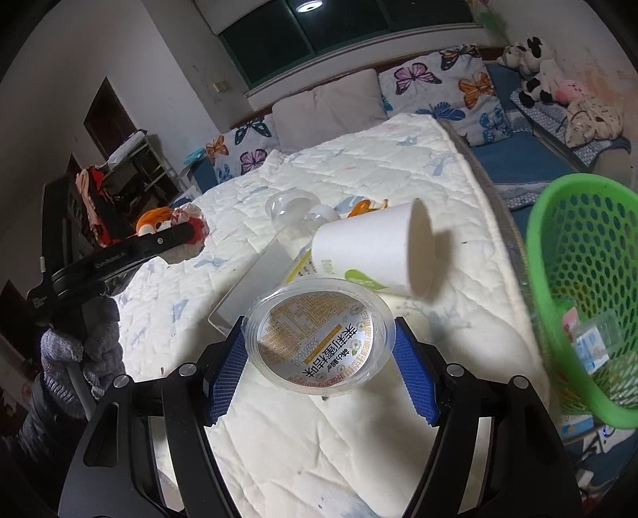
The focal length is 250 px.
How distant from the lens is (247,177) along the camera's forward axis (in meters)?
0.632

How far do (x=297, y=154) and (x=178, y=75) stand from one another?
4.940 feet

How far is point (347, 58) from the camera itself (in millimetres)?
1403

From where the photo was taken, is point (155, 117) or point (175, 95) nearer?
point (175, 95)

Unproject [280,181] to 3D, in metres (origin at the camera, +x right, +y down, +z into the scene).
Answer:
(-0.084, -0.154, 0.486)

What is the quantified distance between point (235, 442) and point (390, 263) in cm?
18.0

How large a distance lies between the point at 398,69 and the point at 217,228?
1024 millimetres

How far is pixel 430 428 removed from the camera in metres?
0.108

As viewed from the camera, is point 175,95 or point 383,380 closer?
point 383,380

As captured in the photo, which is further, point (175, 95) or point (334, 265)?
point (175, 95)

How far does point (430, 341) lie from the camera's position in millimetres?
148

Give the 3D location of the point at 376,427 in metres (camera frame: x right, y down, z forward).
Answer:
(0.034, 0.106, 0.123)

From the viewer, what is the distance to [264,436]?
14.4 cm

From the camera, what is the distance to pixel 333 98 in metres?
0.985

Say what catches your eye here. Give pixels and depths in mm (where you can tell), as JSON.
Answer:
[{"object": "clear plastic lid", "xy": [319, 335]}, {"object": "green mesh basket", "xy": [578, 278]}, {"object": "orange wrapper", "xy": [365, 207]}, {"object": "clear cup", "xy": [289, 205]}, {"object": "clear plastic bottle", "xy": [315, 216]}, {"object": "white paper cup", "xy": [373, 254], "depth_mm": 154}]

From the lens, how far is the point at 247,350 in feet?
0.366

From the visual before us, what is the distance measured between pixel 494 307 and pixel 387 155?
31.0 cm

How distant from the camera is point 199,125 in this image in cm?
145.4
